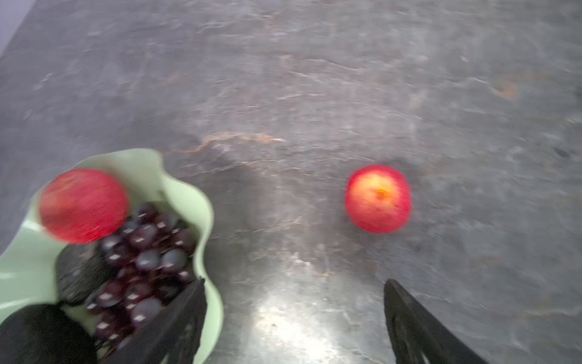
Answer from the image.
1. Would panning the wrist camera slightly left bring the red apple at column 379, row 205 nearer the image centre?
no
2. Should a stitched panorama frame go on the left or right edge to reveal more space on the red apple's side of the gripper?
right
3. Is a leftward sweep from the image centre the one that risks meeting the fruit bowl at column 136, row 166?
yes
